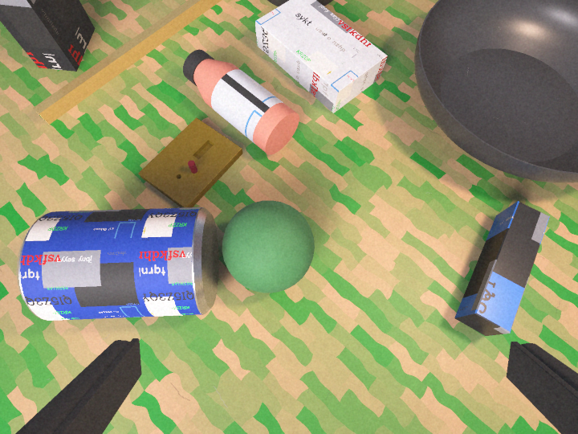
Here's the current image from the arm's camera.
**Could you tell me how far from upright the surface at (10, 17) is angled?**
about 0 deg

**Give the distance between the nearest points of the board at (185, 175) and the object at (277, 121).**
about 10 mm

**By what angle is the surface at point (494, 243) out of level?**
about 90 deg

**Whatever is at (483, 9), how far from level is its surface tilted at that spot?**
about 54 deg

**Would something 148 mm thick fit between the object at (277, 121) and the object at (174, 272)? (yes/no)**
no

